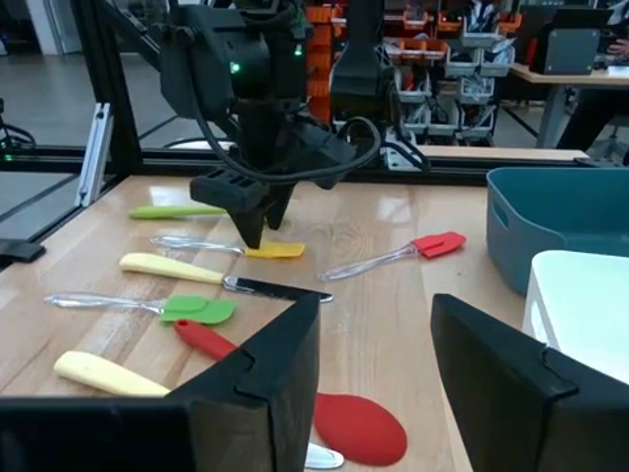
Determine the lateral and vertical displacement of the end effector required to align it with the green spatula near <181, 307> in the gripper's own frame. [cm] left: 14.3 cm, then down: 13.2 cm
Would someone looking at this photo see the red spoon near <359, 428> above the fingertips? no
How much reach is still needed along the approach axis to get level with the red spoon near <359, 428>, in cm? 11.2 cm
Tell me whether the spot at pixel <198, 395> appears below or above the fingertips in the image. below
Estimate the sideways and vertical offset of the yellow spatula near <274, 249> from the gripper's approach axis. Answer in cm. left: 7.4 cm, then down: 11.7 cm
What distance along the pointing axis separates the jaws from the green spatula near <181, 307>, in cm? 22.6 cm
